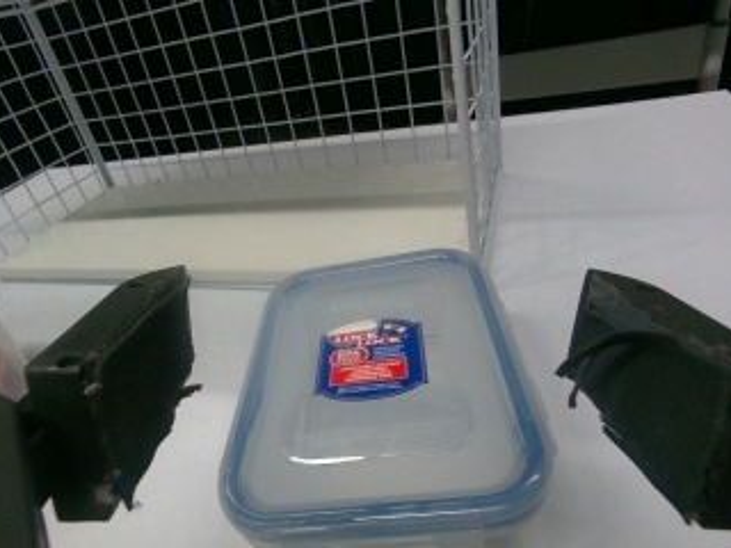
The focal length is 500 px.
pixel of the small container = (384, 446)
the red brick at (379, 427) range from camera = No red brick visible
